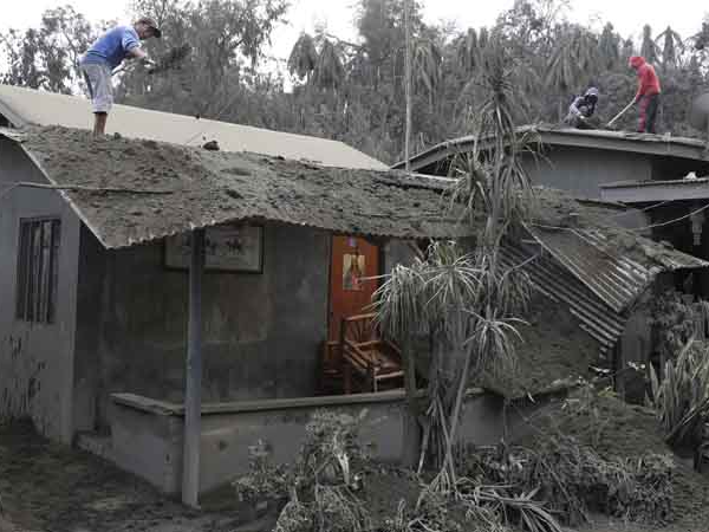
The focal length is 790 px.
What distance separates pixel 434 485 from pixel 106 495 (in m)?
2.89

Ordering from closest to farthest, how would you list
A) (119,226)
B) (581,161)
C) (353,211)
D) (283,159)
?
(119,226) → (353,211) → (283,159) → (581,161)

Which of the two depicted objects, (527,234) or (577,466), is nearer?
(577,466)

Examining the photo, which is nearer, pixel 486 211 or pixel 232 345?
pixel 486 211

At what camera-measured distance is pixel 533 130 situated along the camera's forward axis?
259 inches

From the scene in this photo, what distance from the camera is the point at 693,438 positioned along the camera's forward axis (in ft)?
26.0

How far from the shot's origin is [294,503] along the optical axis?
5.37 metres

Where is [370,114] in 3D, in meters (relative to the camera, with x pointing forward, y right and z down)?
(35.68, 0.73, -6.90)

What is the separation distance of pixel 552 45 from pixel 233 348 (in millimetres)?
38686

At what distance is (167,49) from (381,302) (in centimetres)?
2784

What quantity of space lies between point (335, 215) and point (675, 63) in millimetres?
48403

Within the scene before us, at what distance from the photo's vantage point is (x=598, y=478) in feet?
22.6

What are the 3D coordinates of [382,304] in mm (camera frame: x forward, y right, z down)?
(6410, 227, 314)

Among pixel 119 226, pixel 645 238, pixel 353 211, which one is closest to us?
pixel 119 226

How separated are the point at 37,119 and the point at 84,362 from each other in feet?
10.1

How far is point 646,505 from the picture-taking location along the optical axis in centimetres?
691

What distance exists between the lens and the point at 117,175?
6.90 m

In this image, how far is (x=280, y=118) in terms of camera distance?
32.5 m

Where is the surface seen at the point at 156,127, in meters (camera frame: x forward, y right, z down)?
(10.75, -2.68, -1.88)

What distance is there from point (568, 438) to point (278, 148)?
6201 mm

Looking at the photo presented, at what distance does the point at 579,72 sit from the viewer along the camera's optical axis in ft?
124

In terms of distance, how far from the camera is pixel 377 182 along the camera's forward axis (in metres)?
8.76
